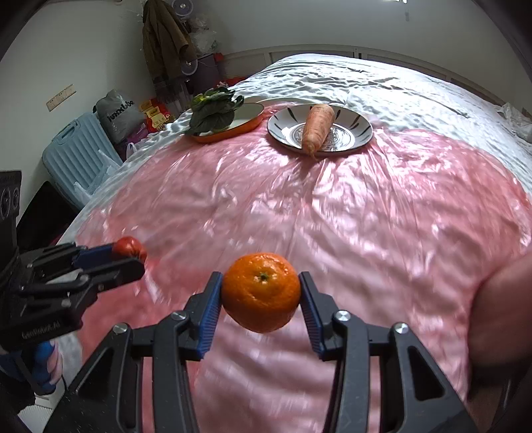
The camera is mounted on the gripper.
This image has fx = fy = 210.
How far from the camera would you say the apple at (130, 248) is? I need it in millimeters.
135 mm.
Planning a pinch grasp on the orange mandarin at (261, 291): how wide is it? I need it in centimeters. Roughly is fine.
4 cm.
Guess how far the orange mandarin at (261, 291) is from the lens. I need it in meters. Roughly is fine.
0.09 m.
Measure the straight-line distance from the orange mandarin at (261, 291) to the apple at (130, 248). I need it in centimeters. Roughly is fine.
11 cm.
